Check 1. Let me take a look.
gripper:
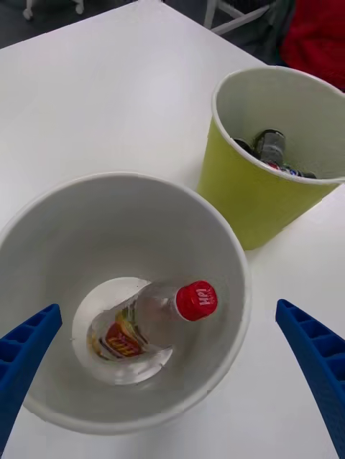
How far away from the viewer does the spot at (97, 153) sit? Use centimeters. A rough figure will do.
Approximately 56 cm.
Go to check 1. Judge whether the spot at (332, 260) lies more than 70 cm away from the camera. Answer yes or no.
No.
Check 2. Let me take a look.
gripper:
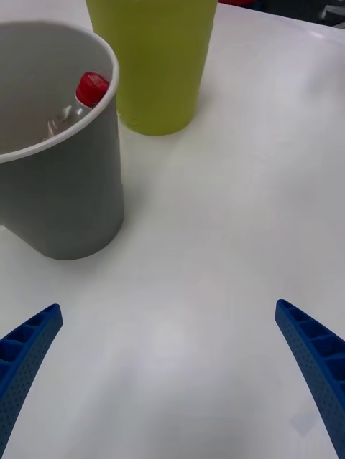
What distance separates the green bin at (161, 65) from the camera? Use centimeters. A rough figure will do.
Approximately 41 cm.
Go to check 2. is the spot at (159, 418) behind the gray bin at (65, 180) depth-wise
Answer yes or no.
Yes.
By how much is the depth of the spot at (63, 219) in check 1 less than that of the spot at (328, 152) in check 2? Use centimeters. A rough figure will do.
23 cm.
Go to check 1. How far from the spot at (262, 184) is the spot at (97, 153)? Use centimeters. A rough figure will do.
Approximately 36 cm.
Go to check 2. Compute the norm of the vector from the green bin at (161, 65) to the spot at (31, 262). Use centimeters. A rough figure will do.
Approximately 34 cm.
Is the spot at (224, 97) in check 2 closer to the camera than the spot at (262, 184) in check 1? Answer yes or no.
No.
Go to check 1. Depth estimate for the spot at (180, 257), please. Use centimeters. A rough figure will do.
Approximately 34 cm.
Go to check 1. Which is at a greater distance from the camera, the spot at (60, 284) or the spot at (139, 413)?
The spot at (60, 284).
